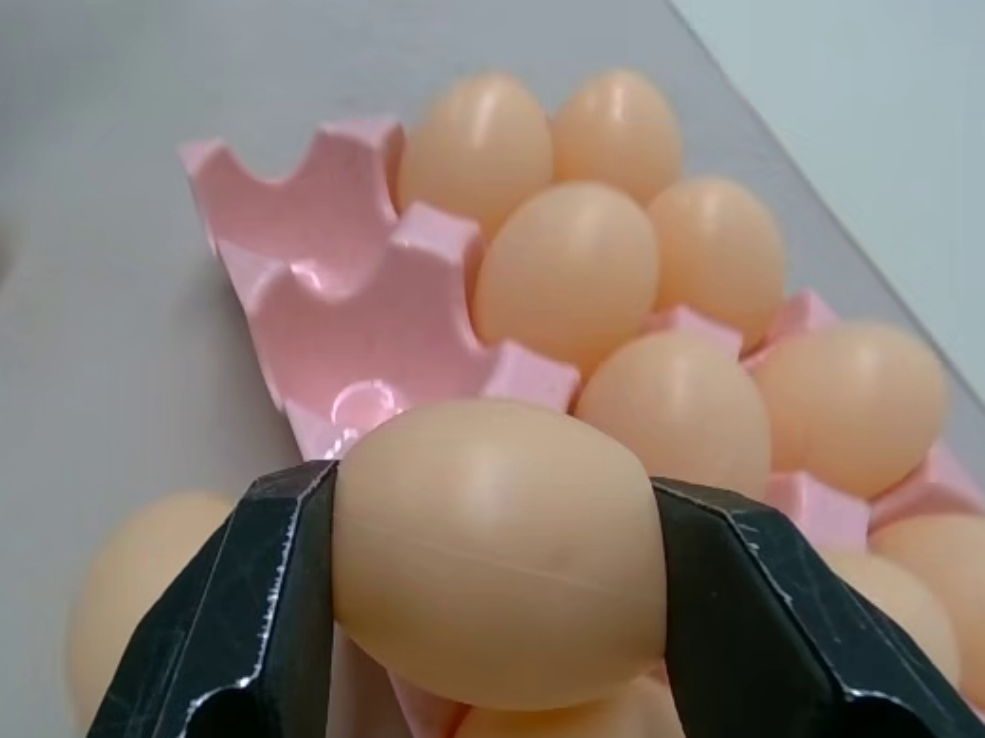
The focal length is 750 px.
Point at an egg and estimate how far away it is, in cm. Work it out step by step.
Position in the image: (499, 561)
Opposite edges: (334, 554), (662, 554)
Size in the image = 662 - 334 = 328 px
Real size ~ 3.8 cm
Depth = focal length * real size / size in the image = 750 * 3.8 / 328 = 8.7 cm
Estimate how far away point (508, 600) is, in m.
0.08
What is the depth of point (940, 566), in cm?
13.7
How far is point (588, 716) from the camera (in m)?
0.10
